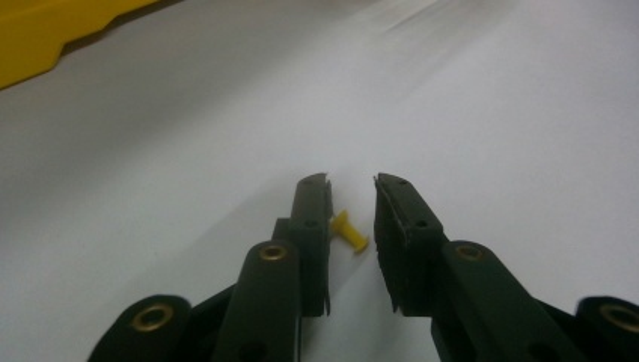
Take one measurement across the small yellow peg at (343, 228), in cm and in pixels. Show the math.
Physical size ≈ 1.6 cm
Edges: (334, 215), (361, 251)
Apparent size = sqrt((361 - 334)^2 + (251 - 215)^2) = 45 px
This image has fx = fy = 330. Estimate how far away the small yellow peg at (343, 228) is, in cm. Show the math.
Distance = focal length * physical size / apparent size = 330 * 1.6 / 45 = 11.7 cm
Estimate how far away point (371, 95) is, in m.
0.152
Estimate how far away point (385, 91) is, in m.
0.155
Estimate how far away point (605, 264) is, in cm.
12.8
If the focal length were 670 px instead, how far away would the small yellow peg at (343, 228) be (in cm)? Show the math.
Distance = focal length * physical size / apparent size = 670 * 1.6 / 45 = 23.8 cm
